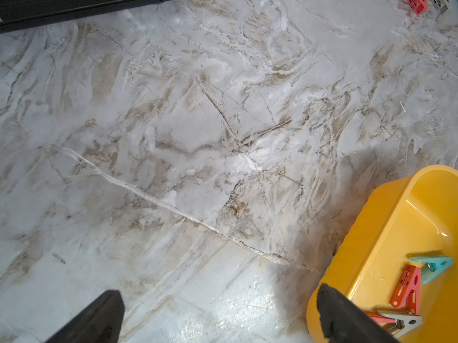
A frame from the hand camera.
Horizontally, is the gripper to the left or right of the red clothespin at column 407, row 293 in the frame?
Left
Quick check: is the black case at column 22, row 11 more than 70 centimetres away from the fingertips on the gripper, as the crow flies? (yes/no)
No
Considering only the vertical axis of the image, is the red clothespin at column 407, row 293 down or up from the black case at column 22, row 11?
Down
